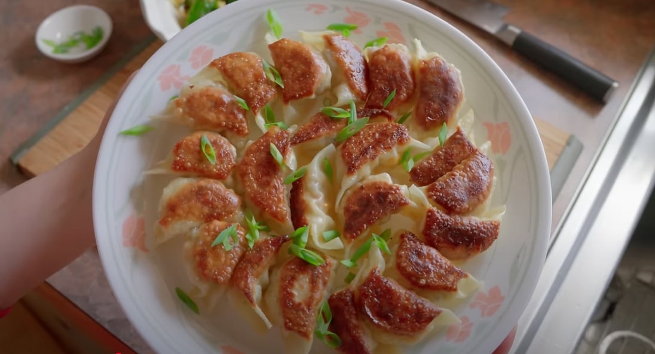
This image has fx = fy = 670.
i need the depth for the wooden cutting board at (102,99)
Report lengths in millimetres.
Looks like 627 millimetres.
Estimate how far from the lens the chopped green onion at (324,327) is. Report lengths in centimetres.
I'd say 46 centimetres.
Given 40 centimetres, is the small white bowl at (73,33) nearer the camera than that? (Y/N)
N.
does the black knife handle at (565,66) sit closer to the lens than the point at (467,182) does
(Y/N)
N.
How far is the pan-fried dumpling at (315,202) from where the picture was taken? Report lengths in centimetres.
That's 49 centimetres.
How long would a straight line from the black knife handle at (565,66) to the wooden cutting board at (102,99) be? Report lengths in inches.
That's roughly 17 inches.
